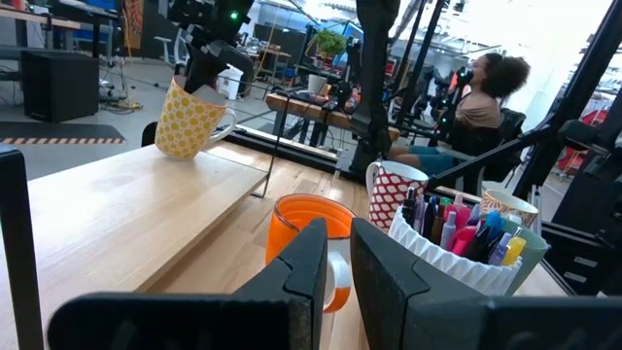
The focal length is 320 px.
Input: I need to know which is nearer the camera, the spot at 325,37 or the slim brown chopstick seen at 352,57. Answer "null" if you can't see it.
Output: null
Input: Point to any table. Answer "null" if you can't see it.
Output: 209,183
